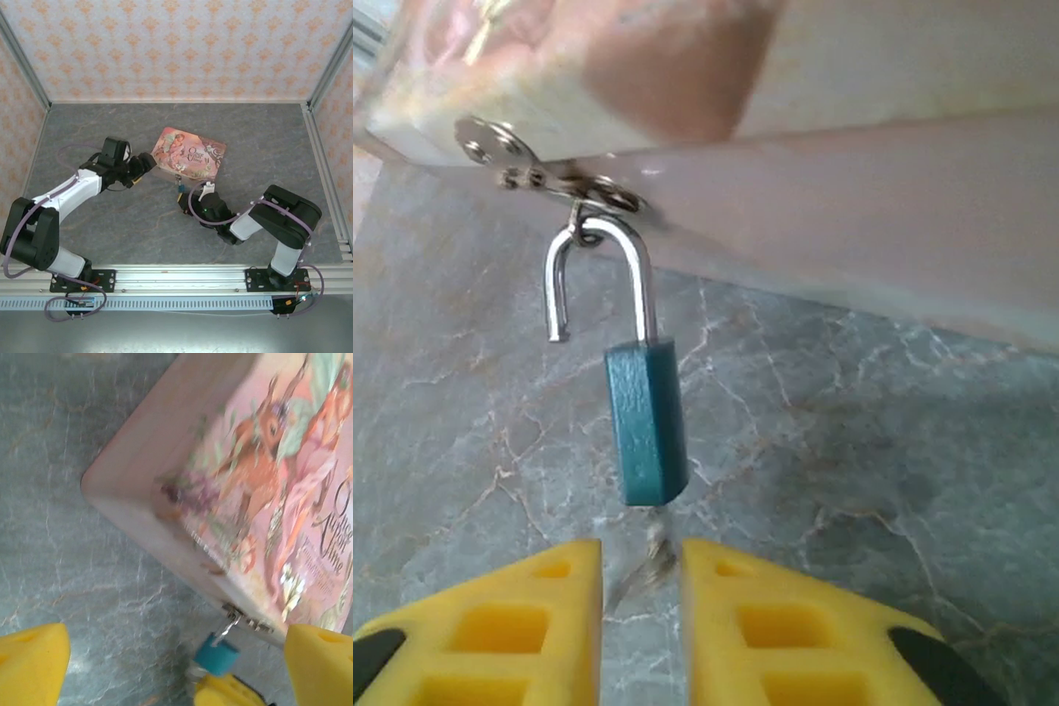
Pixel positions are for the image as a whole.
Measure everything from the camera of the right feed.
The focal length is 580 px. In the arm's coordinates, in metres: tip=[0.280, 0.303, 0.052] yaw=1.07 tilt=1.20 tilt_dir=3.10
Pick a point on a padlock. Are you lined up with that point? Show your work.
Padlock: at (646, 421)
Going straight down, the gripper lands at: (781, 586)
Offset right in the picture ≈ 0.015 m (measured parallel to the ground, though from here the point appears left of the landing spot)
Offset up in the picture ≈ 0.017 m
Picture right, in the arm's axes = (cos(yaw), sin(yaw)) = (cos(1.07), sin(1.07)) = (0.480, 0.877)
Picture up, in the arm's axes = (-sin(yaw), cos(yaw)) = (-0.877, 0.480)
Move = offset right × picture right + offset up × picture up = 0.015 × (0.480, 0.877) + 0.017 × (-0.877, 0.480) = (-0.008, 0.021) m
New position = tip + move = (0.280, 0.303) + (-0.008, 0.021) = (0.272, 0.324) m
Distance to move = √((-0.008)² + 0.021²) = 0.022 m
Lined up (within 0.02 m)? 0.022 ≥ 0.02, so no
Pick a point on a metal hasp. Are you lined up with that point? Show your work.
Metal hasp: at (534, 177)
Going straight down, the gripper lands at: (781, 586)
Offset right in the picture ≈ 0.009 m (measured parallel to the ground, though from here the point appears left of the landing spot)
Offset up in the picture ≈ 0.059 m
Picture right, in the arm's axes = (cos(yaw), sin(yaw)) = (cos(1.07), sin(1.07)) = (0.480, 0.877)
Picture up, in the arm's axes = (-sin(yaw), cos(yaw)) = (-0.877, 0.480)
Move = offset right × picture right + offset up × picture up = 0.009 × (0.480, 0.877) + 0.059 × (-0.877, 0.480) = (-0.047, 0.036) m
New position = tip + move = (0.280, 0.303) + (-0.047, 0.036) = (0.233, 0.339) m
Distance to move = √((-0.047)² + 0.036²) = 0.059 m
Lined up (within 0.02 m)? 0.059 ≥ 0.02, so no
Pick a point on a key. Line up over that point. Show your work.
Key: at (635, 571)
Going straight down, the gripper lands at: (781, 586)
Offset right in the picture ≈ -0.042 m
Offset up in the picture ≈ 0.008 m
Picture right, in the arm's axes = (cos(yaw), sin(yaw)) = (cos(1.07), sin(1.07)) = (0.480, 0.877)
Picture up, in the arm's axes = (-sin(yaw), cos(yaw)) = (-0.877, 0.480)
Move = offset right × picture right + offset up × picture up = -0.042 × (0.480, 0.877) + 0.008 × (-0.877, 0.480) = (-0.027, -0.033) m
New position = tip + move = (0.280, 0.303) + (-0.027, -0.033) = (0.253, 0.270) m
Distance to move = √((-0.027)² + (-0.033)²) = 0.043 m
Lined up to begin with (within 0.02 m)? 0.043 ≥ 0.02, so no
